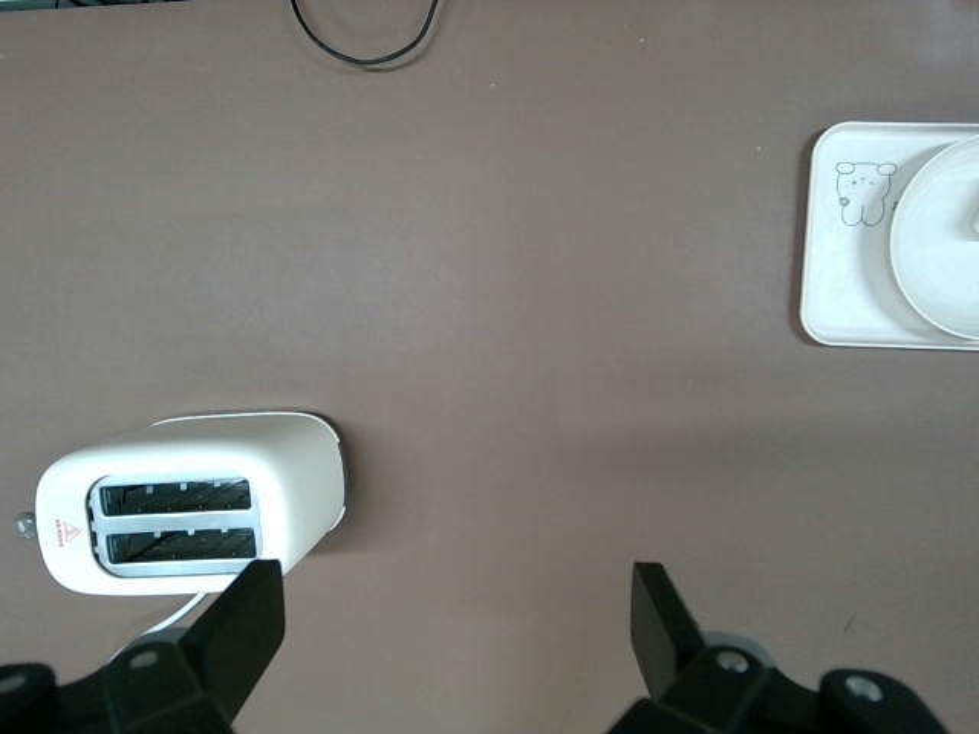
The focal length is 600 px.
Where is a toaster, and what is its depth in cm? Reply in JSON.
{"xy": [184, 505], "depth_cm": 52.2}
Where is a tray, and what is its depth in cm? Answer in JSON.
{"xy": [845, 268], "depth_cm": 60.0}
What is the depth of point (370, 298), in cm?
62.6
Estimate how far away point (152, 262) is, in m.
0.63
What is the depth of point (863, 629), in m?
0.63
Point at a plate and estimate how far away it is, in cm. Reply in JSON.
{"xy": [933, 253], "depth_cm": 59.6}
